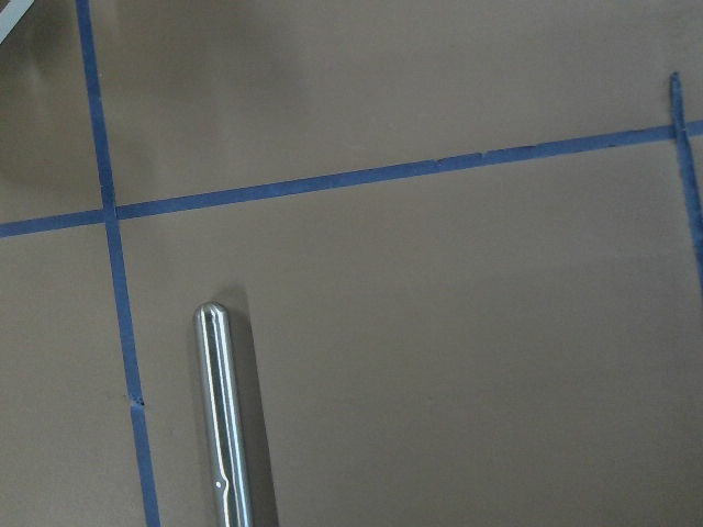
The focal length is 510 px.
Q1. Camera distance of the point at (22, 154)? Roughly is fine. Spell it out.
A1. Three hundred sixty-seven millimetres.

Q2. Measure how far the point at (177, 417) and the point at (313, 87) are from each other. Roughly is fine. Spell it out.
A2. Two hundred fifty-one millimetres.

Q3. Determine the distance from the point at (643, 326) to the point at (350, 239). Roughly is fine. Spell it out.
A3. Two hundred six millimetres.

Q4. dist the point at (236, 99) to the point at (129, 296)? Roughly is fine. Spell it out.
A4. One hundred fifty-nine millimetres.

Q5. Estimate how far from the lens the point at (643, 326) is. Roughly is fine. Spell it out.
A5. Three hundred forty-three millimetres.

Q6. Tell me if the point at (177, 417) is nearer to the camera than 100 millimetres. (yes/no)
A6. No.

